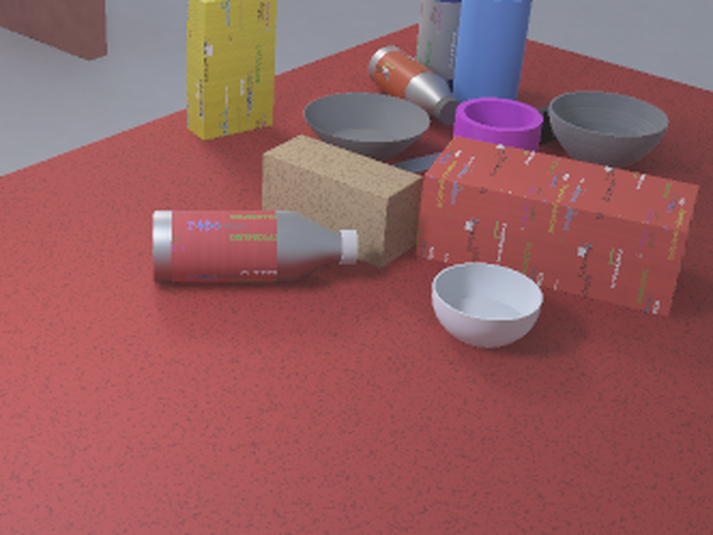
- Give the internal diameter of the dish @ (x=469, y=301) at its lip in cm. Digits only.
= 8.5
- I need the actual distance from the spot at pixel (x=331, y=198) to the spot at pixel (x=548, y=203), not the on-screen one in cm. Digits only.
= 19.2
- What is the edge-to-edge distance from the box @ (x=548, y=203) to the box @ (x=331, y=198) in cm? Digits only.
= 0.6
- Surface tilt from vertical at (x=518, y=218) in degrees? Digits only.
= 0
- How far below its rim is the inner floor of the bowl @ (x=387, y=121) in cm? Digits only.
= 3.3
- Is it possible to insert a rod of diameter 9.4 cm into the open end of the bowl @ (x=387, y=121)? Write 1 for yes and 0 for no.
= 1
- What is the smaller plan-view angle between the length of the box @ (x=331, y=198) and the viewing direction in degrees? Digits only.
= 58
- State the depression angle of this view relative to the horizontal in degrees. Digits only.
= 30
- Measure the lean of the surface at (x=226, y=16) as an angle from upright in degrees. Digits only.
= 0
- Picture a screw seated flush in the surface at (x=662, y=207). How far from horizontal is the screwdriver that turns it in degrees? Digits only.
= 90
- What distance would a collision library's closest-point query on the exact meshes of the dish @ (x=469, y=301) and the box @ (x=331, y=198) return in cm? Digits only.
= 7.5
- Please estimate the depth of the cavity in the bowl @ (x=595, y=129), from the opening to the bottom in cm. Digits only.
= 5.3
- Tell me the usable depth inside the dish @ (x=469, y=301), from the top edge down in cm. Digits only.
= 2.8
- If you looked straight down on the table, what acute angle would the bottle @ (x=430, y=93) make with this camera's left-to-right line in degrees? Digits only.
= 64
